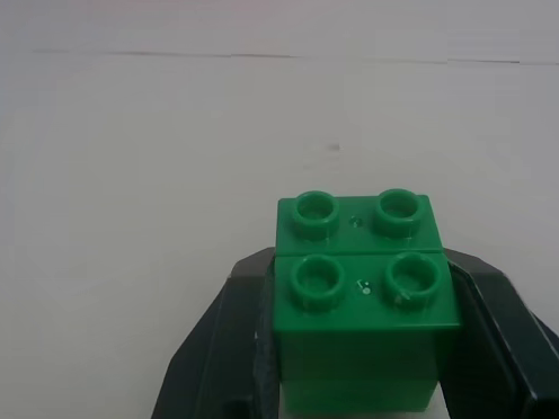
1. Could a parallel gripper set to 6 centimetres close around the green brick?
yes
